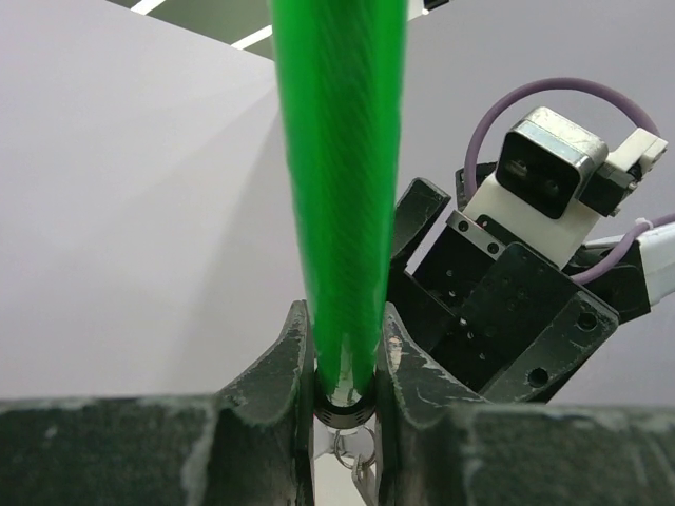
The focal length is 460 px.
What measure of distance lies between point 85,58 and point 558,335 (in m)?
0.788

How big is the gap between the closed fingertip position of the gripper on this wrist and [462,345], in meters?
0.114

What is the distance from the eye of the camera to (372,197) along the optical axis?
0.067 m

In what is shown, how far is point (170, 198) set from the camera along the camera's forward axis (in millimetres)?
827

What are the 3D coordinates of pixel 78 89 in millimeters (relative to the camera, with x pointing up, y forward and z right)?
(251, 711, -396)

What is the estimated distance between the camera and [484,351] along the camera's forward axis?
23.3 centimetres

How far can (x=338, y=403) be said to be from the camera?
109mm

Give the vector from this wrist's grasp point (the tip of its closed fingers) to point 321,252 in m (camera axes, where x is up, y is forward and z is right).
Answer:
(0.019, -0.075, -0.007)

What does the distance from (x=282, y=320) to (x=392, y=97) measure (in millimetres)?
993

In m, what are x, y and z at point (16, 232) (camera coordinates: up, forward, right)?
(0.028, 0.643, -0.443)

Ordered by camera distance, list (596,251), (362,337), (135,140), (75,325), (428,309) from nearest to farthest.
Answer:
(362,337) < (428,309) < (596,251) < (75,325) < (135,140)

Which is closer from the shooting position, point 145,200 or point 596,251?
point 596,251

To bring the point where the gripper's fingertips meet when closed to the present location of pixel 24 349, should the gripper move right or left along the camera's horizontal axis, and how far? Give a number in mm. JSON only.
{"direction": "left", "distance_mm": 438}

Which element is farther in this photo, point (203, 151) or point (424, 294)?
point (203, 151)

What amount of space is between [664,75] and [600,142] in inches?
25.84

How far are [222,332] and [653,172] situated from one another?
80.9 centimetres

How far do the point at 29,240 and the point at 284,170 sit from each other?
536mm

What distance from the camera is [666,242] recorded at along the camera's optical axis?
349 millimetres

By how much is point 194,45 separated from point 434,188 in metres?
0.799

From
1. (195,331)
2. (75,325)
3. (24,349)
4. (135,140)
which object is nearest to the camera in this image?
(24,349)

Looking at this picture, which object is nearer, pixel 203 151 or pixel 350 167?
pixel 350 167

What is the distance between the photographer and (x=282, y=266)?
3.415ft

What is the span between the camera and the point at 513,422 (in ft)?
0.108

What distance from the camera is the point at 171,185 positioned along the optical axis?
83.0 centimetres

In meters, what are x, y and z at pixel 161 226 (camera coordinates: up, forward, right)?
(0.047, 0.813, -0.308)

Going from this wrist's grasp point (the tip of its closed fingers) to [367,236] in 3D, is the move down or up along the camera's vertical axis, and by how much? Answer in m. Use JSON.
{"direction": "up", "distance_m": 0.022}

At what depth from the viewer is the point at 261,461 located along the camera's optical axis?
0.050 m
